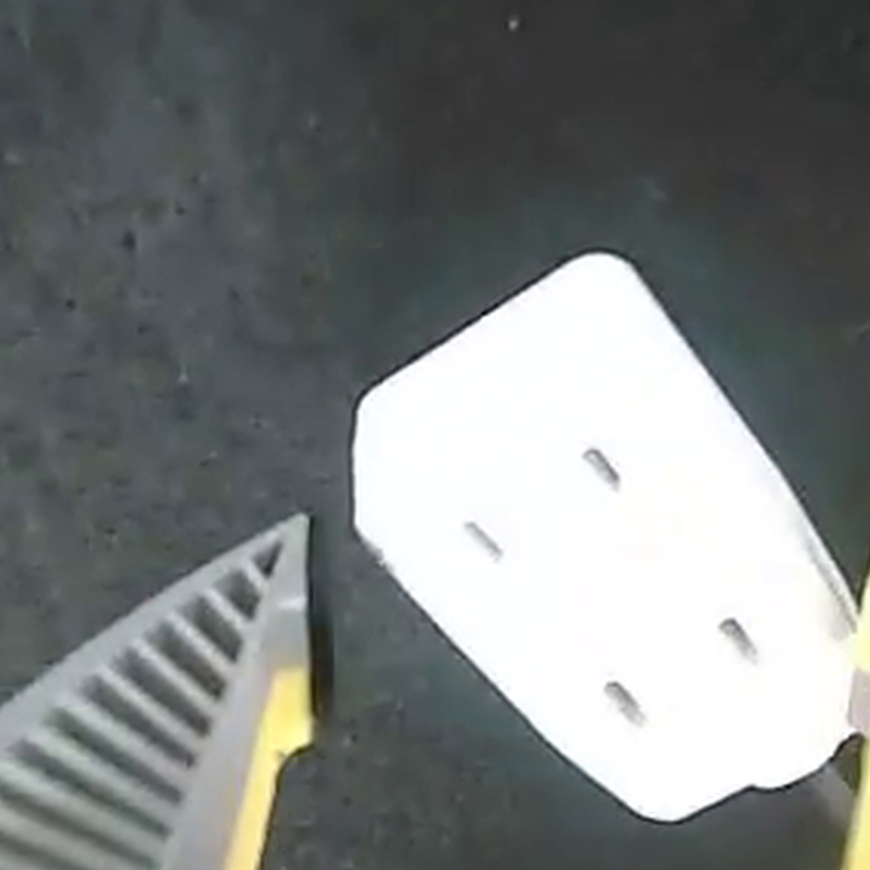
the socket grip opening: 30 millimetres
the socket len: 47 millimetres
